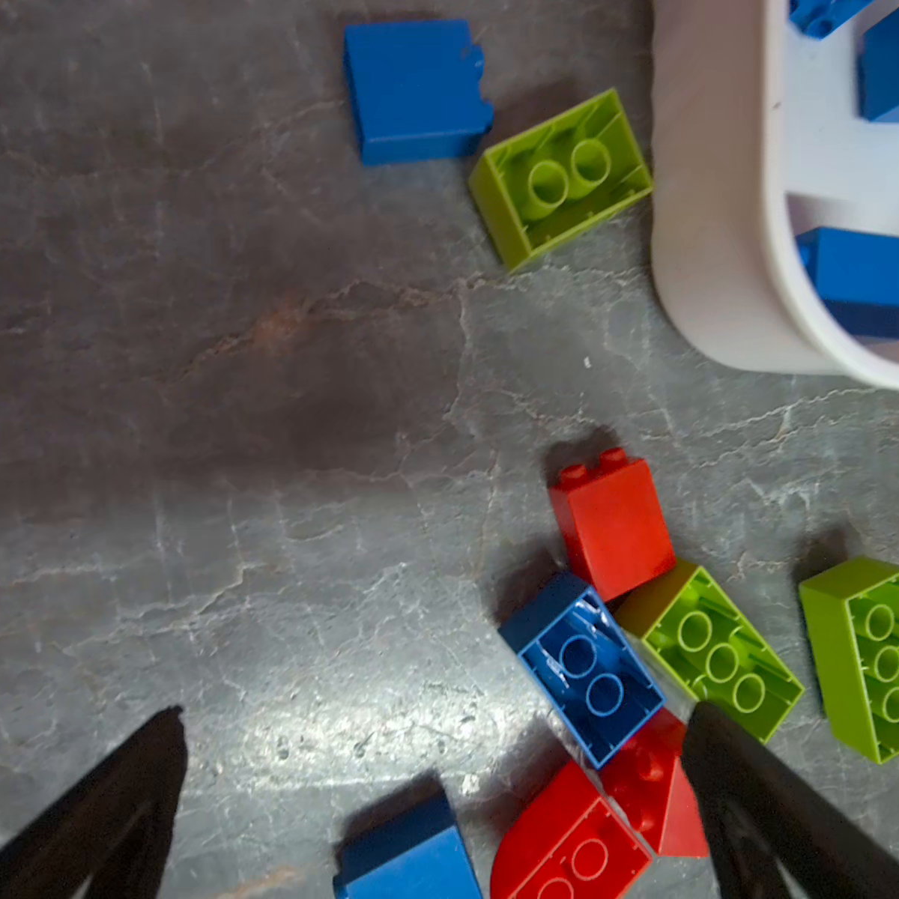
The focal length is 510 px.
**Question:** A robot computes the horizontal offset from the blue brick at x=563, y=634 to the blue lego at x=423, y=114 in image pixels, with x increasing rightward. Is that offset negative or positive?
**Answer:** negative

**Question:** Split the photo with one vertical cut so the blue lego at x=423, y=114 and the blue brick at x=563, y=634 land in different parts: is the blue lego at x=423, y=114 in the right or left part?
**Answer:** left

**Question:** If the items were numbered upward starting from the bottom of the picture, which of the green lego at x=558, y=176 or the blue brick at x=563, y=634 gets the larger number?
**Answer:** the green lego

